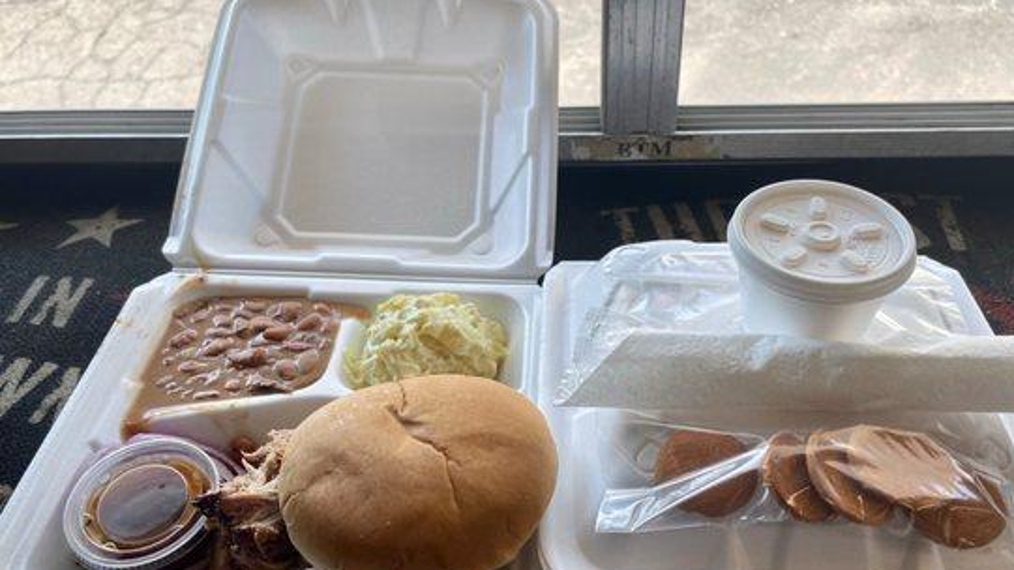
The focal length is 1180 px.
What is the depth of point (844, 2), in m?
0.852
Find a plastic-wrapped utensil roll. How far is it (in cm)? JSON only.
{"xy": [746, 366], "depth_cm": 52.6}
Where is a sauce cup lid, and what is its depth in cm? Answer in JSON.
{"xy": [823, 240], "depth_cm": 51.3}
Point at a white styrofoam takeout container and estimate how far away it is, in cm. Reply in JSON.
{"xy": [791, 546], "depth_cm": 50.6}
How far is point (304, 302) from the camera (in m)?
0.639
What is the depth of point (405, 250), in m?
0.671
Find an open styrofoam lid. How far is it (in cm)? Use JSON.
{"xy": [375, 134], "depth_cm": 70.7}
